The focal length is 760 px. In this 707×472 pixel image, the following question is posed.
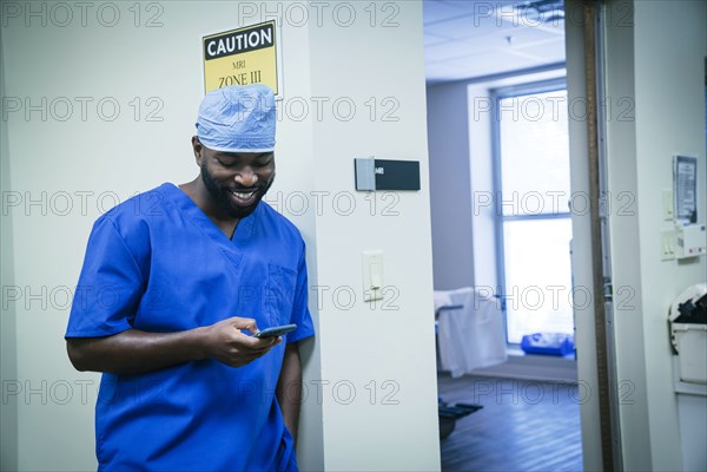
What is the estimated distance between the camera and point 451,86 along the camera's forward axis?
650 cm

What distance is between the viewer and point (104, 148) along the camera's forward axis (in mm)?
2213

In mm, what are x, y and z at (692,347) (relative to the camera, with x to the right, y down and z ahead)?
(1340, 441, 2998)

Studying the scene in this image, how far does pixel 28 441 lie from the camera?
2514 millimetres

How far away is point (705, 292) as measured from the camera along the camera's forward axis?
304 centimetres

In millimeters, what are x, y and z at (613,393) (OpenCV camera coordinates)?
(978, 592, 2854)

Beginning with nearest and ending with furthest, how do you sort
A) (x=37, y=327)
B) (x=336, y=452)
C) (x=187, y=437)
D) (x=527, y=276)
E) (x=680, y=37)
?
(x=187, y=437)
(x=336, y=452)
(x=37, y=327)
(x=680, y=37)
(x=527, y=276)

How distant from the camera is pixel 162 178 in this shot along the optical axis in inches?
81.2

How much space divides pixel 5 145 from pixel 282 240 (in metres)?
1.27

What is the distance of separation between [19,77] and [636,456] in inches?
101

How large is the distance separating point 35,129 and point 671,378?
2564 millimetres

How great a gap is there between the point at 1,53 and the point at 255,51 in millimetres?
1114

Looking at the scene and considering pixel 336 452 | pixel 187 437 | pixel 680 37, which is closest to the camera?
pixel 187 437

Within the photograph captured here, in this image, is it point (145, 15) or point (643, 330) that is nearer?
point (145, 15)

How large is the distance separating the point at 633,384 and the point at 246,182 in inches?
76.8

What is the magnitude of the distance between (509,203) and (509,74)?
1.08 m

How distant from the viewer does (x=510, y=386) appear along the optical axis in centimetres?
607

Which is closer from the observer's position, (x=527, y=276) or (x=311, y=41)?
(x=311, y=41)

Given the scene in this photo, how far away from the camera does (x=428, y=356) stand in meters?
2.09

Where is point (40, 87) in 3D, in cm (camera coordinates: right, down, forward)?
(-99, -47, 239)

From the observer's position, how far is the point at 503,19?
15.5ft

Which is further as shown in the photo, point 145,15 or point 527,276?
point 527,276

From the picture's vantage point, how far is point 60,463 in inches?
95.7
